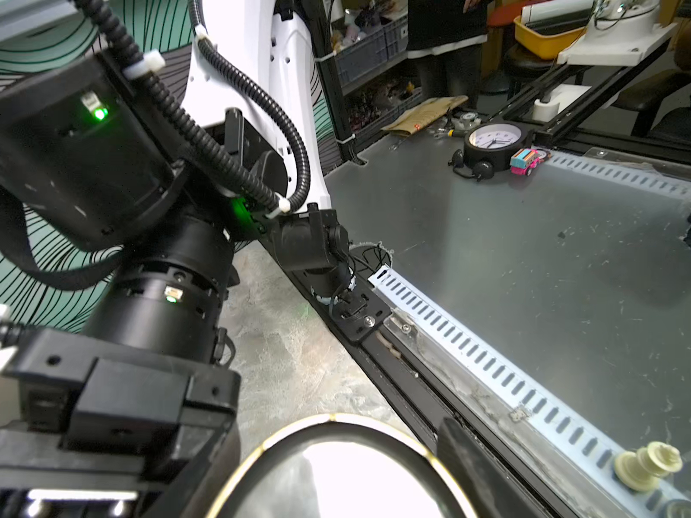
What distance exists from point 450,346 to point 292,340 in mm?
217

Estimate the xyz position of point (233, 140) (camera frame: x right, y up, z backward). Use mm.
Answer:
(-72, 70, -185)

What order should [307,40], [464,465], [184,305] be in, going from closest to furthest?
[464,465]
[184,305]
[307,40]

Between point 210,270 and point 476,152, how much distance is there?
0.538 meters

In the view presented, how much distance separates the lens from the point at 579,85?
705 millimetres

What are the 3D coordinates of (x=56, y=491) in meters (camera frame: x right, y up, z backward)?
(-0.086, -0.065, -0.083)

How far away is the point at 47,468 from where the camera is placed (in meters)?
0.084

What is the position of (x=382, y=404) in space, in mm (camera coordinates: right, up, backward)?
(42, -158, -333)

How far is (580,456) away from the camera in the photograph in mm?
262

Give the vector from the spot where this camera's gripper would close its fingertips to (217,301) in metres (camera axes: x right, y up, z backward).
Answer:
(-0.070, 0.030, -0.066)

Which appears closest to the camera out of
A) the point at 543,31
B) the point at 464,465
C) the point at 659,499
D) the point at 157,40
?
the point at 464,465

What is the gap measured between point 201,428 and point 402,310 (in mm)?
332

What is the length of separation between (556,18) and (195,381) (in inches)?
62.54

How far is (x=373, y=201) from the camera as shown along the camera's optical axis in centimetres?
59.4

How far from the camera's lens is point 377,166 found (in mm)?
676

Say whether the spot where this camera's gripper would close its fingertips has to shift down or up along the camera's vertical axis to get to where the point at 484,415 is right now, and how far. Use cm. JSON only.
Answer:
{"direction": "down", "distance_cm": 10.0}

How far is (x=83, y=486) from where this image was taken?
86mm

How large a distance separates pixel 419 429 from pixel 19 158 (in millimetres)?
350

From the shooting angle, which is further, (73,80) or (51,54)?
(51,54)

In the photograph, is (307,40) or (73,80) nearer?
(73,80)

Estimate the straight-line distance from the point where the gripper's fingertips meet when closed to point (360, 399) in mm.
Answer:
270

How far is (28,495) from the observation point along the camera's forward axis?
8.0 cm

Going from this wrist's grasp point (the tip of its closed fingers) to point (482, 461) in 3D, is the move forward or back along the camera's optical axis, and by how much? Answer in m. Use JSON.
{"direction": "back", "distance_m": 0.021}

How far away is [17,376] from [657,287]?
522 millimetres

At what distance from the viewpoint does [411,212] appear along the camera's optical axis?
21.22 inches

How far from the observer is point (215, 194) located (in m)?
0.181
